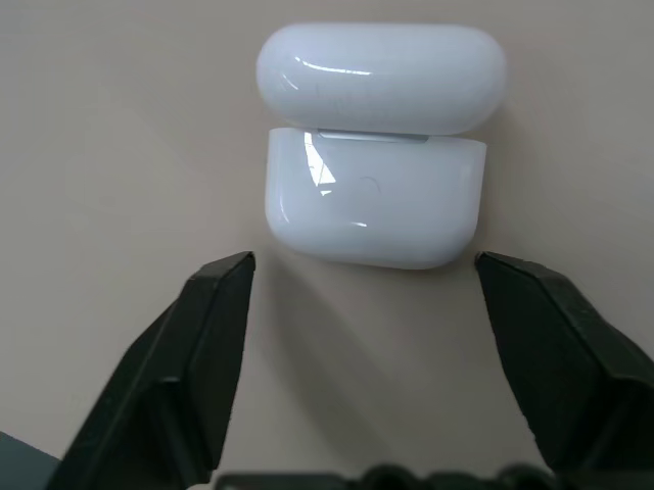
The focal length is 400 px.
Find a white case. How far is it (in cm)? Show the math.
Location: (373, 195)
Opposite edges: (377, 265), (382, 25)
Size in the image = sqrt((382 - 377)^2 + (265 - 25)^2) = 240 px
Real size ≈ 4.9 cm
Depth = focal length * real size / size in the image = 400 * 4.9 / 240 = 8.2 cm
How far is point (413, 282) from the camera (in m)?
0.106
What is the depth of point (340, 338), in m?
0.110
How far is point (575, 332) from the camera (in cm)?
6.4
